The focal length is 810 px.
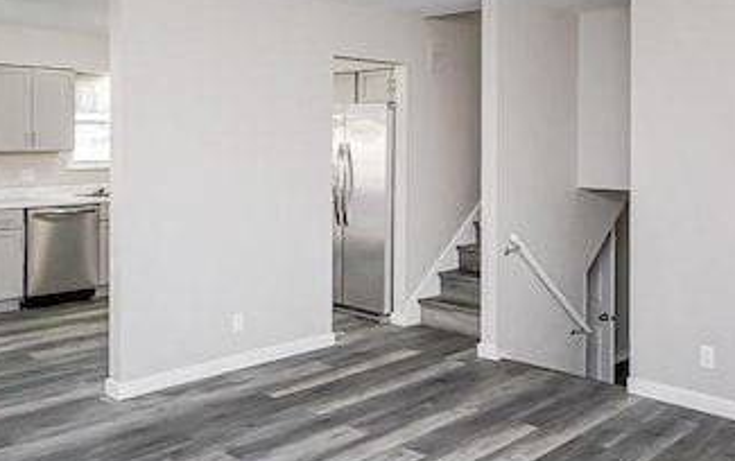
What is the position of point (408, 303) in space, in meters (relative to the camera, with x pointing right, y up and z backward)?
(0.32, -0.57, -6.43)

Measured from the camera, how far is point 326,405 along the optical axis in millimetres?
4484

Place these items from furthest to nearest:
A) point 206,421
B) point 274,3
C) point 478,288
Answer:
point 478,288 > point 274,3 > point 206,421

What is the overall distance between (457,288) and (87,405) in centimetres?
303

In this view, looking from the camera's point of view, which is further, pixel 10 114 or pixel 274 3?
pixel 10 114

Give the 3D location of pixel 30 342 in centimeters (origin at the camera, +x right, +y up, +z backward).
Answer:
(-244, -80, -582)

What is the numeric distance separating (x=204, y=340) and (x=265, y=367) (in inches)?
18.9

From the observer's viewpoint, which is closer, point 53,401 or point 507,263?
point 53,401

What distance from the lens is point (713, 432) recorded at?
4143mm

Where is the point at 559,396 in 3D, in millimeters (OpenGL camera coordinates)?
(1094, -942, -4683)

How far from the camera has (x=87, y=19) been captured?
20.9ft

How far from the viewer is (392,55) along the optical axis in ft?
19.8

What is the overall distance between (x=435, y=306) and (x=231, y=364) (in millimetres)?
1901

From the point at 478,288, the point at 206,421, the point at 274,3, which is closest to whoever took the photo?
the point at 206,421

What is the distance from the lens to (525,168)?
18.4 ft

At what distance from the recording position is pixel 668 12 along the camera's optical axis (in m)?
4.46

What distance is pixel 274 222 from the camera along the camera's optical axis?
209 inches

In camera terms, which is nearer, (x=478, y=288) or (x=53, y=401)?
(x=53, y=401)

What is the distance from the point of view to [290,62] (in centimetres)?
530

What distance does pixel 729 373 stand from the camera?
14.4 feet

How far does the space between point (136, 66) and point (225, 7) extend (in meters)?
0.76

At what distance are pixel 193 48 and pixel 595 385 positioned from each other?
10.2 ft

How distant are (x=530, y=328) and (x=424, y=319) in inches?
38.5
